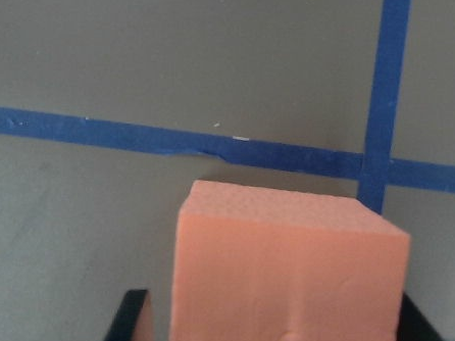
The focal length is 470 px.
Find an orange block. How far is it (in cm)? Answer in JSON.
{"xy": [289, 284], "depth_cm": 11.4}
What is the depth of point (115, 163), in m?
0.17
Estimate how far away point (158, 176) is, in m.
0.17
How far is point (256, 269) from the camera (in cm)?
11.4
